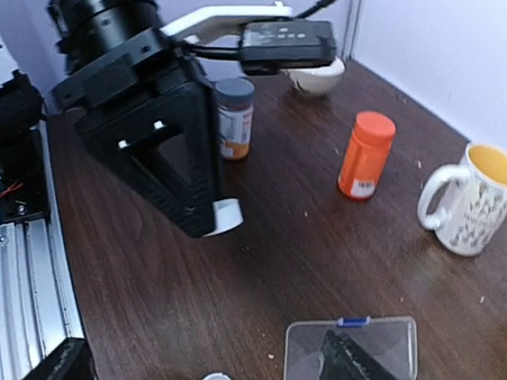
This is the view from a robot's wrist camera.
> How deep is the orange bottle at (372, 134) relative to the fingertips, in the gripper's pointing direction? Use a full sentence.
The forward distance from the fingertips along the gripper's axis to the orange bottle at (372, 134) is 332 millimetres.
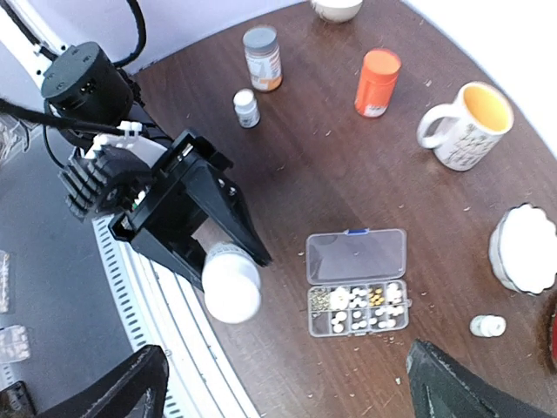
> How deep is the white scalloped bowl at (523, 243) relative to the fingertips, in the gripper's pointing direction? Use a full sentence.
The forward distance from the fingertips along the gripper's axis to the white scalloped bowl at (523, 243) is 222 millimetres.
